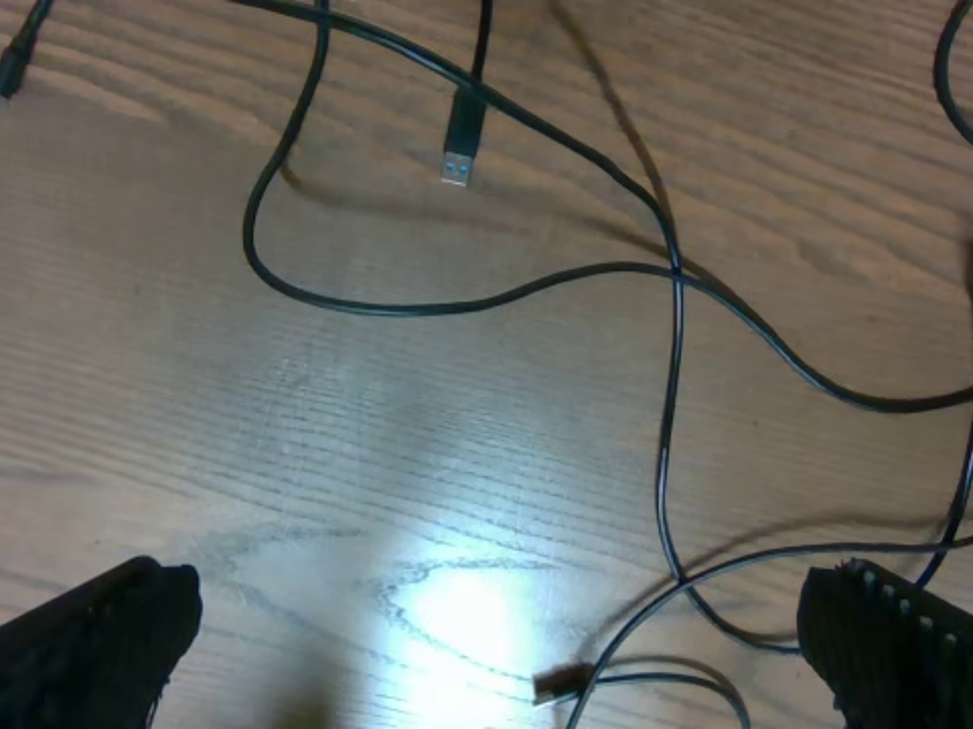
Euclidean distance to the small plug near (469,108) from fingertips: 25.2 centimeters.
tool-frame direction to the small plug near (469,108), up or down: Up.
